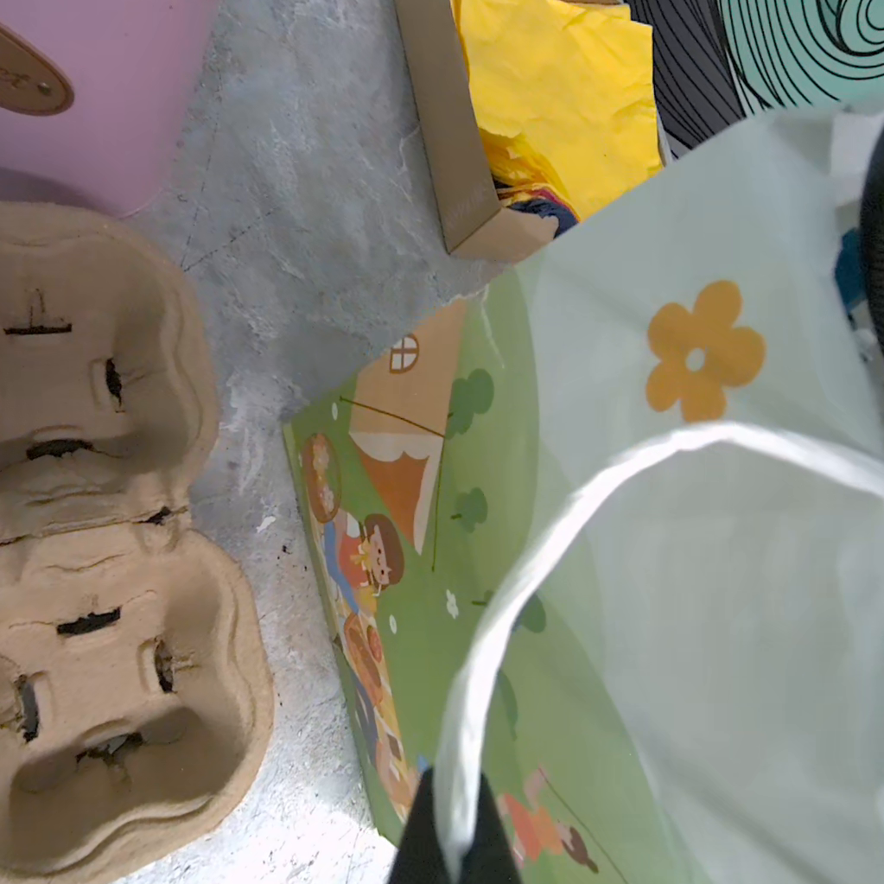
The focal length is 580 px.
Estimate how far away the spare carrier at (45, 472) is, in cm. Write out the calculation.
True size ≈ 21.4 cm
Endpoints: (2, 202), (111, 882)
Apparent size = √((111 - 2)² + (882 - 202)²) = 689 px
Distance from the camera = focal length × true size / apparent size = 580 × 21.4 / 689 = 18.0 cm
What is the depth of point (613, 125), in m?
0.483
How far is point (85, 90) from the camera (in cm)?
20.7
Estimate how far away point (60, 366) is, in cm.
23.8
